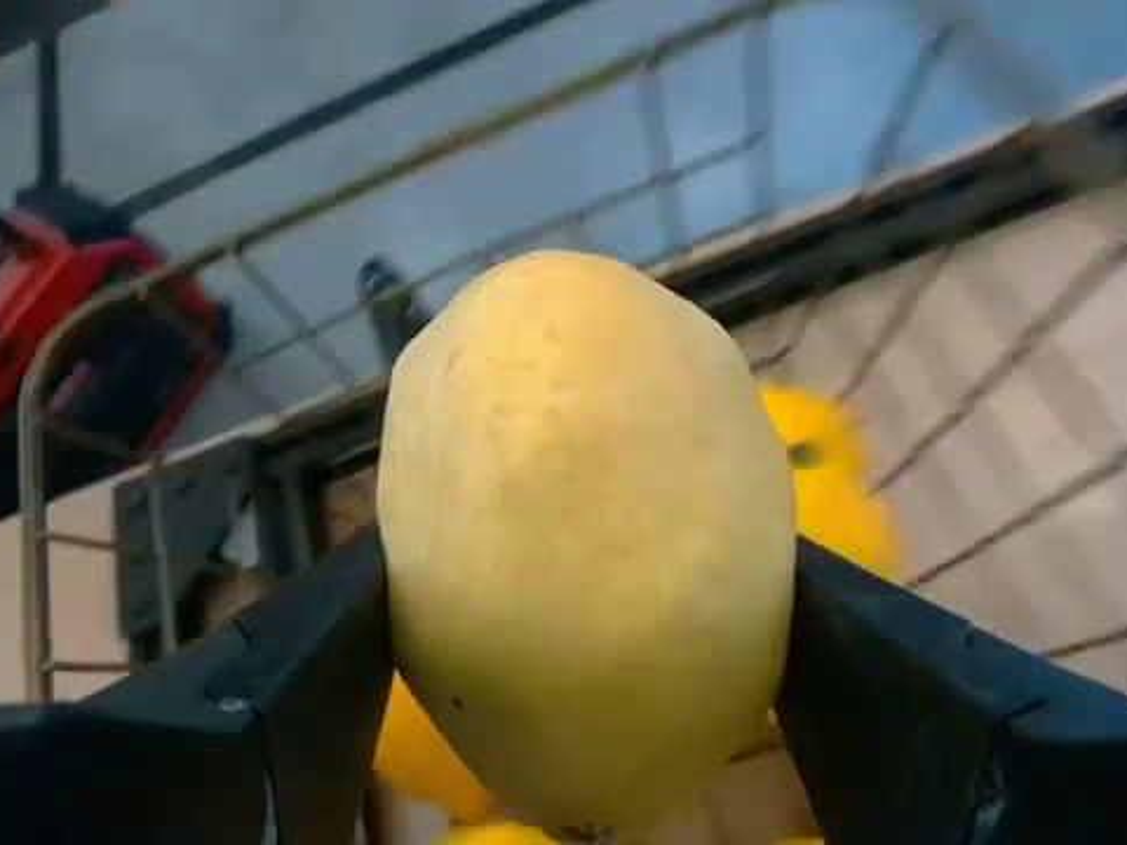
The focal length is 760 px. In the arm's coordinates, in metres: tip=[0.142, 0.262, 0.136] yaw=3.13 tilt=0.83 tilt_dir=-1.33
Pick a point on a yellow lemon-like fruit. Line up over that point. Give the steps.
Yellow lemon-like fruit: at (590, 541)
Where the gripper would land: (581, 562)
Error right in the picture ~ 0.006 m
Error up in the picture ~ -0.006 m (as if seen from straight overhead; perspective puts the point's pixel above the landing spot)
Picture right, in the arm's axes = (cos(yaw), sin(yaw)) = (cos(3.13), sin(3.13)) = (-1.000, 0.012)
Picture up, in the arm's axes = (-sin(yaw), cos(yaw)) = (-0.012, -1.000)
Move = error right * picture right + error up * picture up = 0.006 * (-1.000, 0.012) + (-0.006) * (-0.012, -1.000) = (-0.006, 0.006) m
Goal = tip + move = (0.142, 0.262) + (-0.006, 0.006) = (0.136, 0.268) m
Distance to move = sqrt((-0.006)**2 + 0.006**2) = 0.008 m
Already lined up (within 0.02 m)? 0.008 < 0.02, so yes
